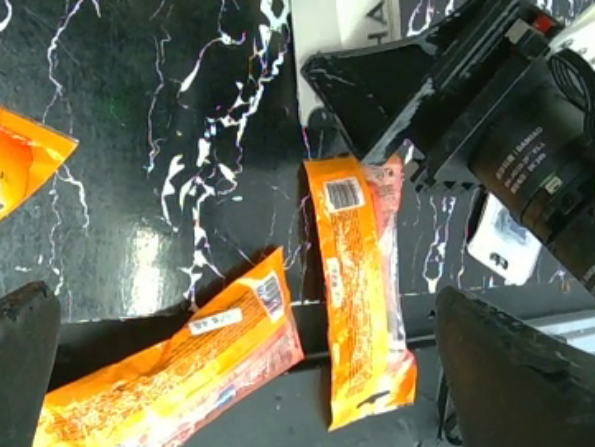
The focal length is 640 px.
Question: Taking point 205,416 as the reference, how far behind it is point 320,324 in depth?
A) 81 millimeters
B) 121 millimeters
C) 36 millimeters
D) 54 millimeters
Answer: A)

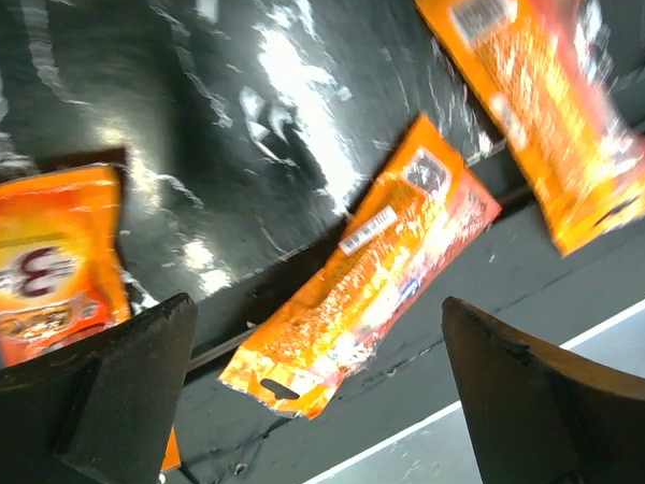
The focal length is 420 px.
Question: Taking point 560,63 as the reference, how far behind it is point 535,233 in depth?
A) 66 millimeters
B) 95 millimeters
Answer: A)

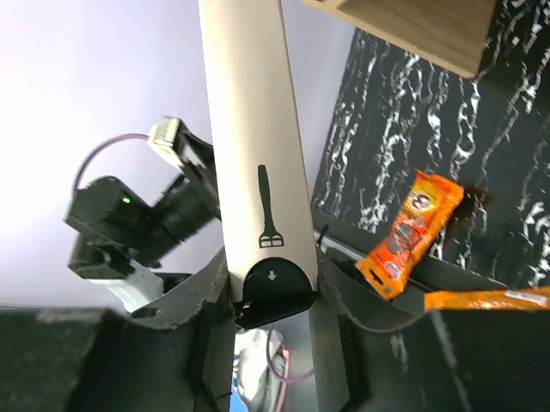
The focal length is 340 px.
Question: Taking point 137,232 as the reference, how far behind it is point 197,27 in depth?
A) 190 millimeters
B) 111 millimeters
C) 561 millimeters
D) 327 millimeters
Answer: D)

